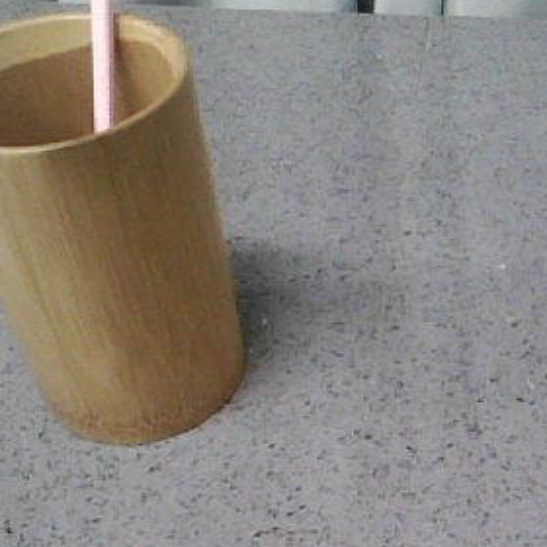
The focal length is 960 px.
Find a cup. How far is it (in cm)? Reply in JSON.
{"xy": [96, 231], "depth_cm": 28.4}
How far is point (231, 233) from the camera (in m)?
0.445
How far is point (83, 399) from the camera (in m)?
0.340
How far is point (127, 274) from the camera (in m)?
0.299
